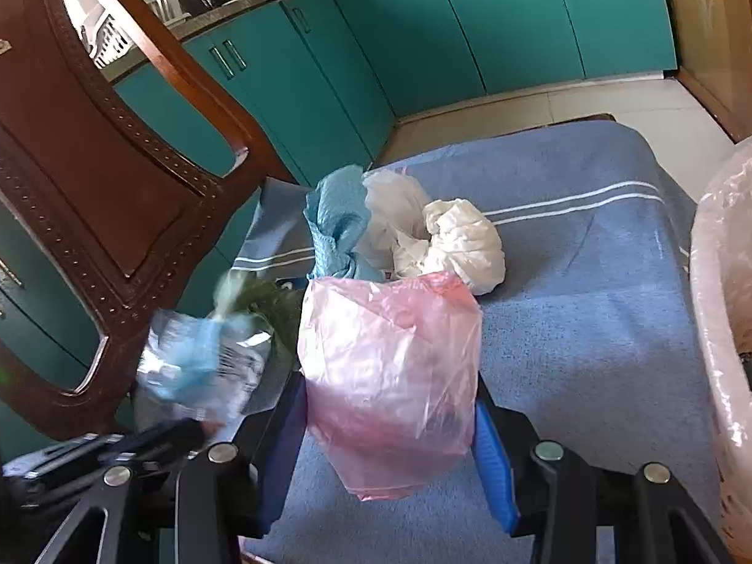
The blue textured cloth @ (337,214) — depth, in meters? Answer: I'd estimate 0.200 meters.
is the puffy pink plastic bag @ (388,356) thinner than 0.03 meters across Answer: No
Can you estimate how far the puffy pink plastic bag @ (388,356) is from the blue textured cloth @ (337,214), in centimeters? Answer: About 11.6 centimeters, straight-line.
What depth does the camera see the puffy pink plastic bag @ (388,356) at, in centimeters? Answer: It's 10.3 centimeters away.
